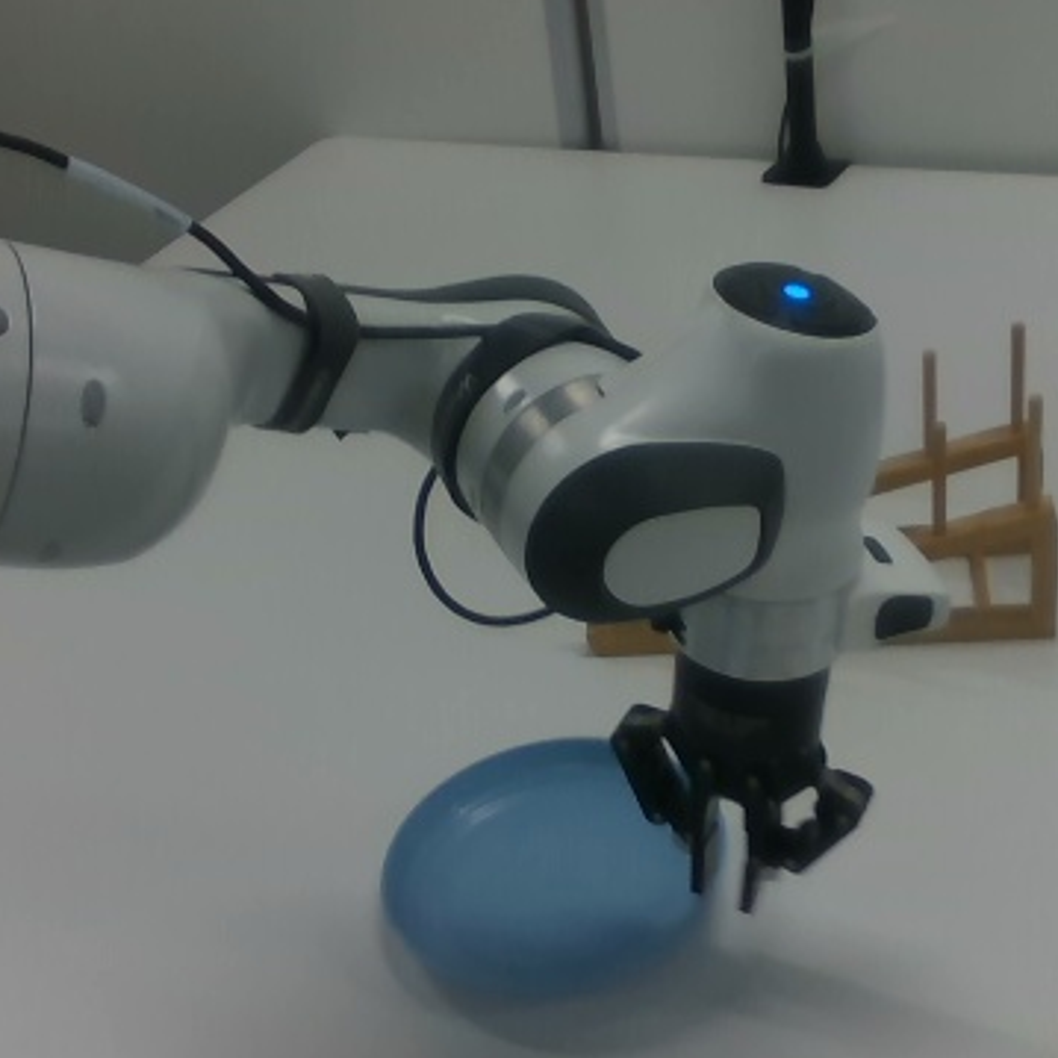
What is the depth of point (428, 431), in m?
0.780
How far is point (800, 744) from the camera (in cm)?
84.3
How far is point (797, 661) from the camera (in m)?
0.799
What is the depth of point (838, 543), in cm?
77.3
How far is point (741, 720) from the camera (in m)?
0.827
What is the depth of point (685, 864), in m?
0.940
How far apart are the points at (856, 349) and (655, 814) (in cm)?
30.6
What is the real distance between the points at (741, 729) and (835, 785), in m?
0.071
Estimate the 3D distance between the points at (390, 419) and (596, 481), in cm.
12.6
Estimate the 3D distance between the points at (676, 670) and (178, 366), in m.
0.336
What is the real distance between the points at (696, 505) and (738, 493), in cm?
2.0
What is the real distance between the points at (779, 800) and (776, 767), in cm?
2.0
